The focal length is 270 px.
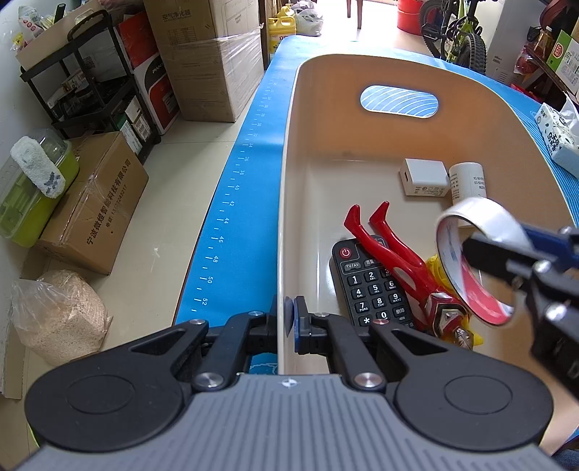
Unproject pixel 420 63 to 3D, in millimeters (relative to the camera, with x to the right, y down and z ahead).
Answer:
(115, -154, 182)

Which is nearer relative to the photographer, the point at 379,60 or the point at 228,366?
the point at 228,366

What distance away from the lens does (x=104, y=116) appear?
2.079ft

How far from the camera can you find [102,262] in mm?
648

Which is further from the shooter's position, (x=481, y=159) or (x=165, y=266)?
(x=165, y=266)

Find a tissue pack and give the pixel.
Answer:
(557, 138)

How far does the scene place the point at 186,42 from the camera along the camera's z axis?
2.151 feet

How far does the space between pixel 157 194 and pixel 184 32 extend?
0.549 meters

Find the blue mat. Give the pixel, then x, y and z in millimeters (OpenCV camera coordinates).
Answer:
(250, 174), at (-41, -65, 270)

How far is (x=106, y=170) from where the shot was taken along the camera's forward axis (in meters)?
0.634

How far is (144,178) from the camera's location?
828 millimetres

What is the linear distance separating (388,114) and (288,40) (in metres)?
0.352

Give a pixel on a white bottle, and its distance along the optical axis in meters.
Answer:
(469,181), 0.213 meters

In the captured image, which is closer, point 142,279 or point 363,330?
point 363,330

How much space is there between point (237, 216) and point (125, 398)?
0.209 meters

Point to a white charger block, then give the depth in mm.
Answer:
(423, 178), 240 mm

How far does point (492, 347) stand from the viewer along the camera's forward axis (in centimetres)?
17.6

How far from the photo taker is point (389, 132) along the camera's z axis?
24.8cm

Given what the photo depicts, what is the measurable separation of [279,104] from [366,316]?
0.926ft

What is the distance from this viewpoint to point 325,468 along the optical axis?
0.111 feet

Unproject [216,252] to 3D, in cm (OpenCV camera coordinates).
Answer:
(-6.5, 1.3, 23.1)

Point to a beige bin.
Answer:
(290,152)

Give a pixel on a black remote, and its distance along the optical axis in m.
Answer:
(369, 286), 0.196 m
